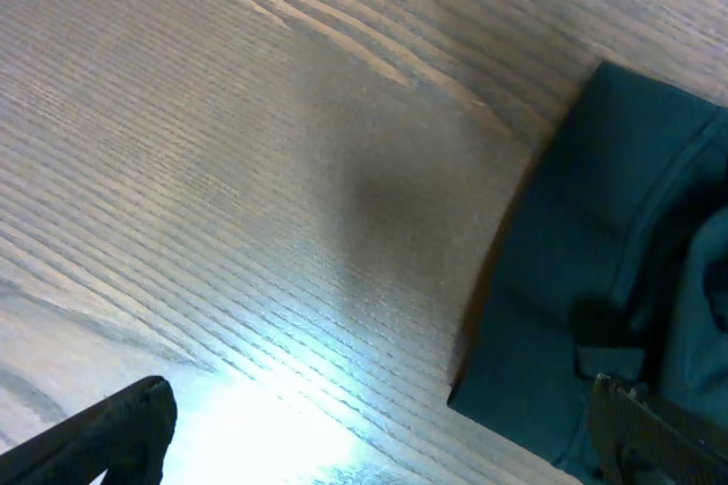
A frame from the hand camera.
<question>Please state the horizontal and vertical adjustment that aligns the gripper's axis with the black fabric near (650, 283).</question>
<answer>right by 5.3 inches and down by 1.6 inches</answer>
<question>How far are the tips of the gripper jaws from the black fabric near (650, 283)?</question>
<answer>~7.1 inches</answer>
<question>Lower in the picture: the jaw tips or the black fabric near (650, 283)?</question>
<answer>the jaw tips</answer>
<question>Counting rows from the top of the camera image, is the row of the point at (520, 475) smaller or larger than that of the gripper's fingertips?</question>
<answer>larger</answer>
